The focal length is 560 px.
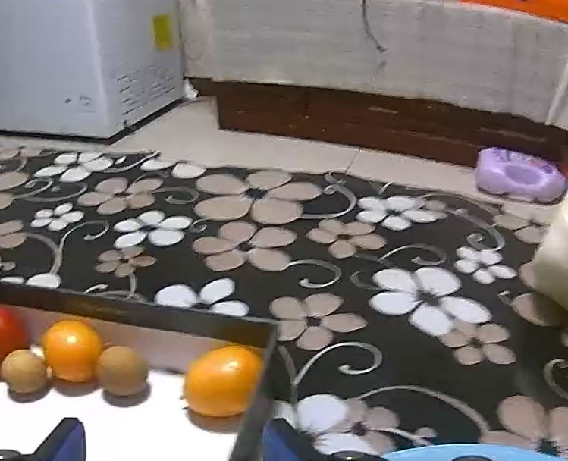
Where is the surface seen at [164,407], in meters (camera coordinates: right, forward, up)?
(-0.057, 0.260, -0.086)

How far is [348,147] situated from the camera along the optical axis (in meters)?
1.80

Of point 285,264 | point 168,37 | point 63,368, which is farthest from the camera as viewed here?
point 168,37

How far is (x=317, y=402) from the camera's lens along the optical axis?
0.880ft

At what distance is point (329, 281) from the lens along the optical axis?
1.194ft

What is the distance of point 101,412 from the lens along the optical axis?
254mm

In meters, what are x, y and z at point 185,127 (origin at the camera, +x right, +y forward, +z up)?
(-0.344, 1.987, 0.373)

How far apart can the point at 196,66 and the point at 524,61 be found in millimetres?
1304

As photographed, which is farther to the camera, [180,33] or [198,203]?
[180,33]

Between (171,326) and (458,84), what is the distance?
1510mm

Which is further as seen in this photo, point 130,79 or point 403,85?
point 130,79

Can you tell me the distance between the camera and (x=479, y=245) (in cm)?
40.8

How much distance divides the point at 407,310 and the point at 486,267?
88 millimetres

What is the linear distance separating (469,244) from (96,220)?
0.29 metres

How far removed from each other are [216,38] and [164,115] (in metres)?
0.45

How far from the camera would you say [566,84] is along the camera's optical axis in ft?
4.70

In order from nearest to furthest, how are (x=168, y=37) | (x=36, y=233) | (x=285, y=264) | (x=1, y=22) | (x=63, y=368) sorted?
(x=63, y=368) → (x=285, y=264) → (x=36, y=233) → (x=1, y=22) → (x=168, y=37)

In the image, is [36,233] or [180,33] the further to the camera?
[180,33]

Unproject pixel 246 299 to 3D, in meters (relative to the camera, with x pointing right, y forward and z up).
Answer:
(-0.023, 0.345, -0.042)

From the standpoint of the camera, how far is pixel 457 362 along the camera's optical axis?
297 mm

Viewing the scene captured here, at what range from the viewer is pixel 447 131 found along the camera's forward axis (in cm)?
165.9

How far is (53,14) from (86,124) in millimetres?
403

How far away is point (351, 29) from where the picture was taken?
63.38 inches
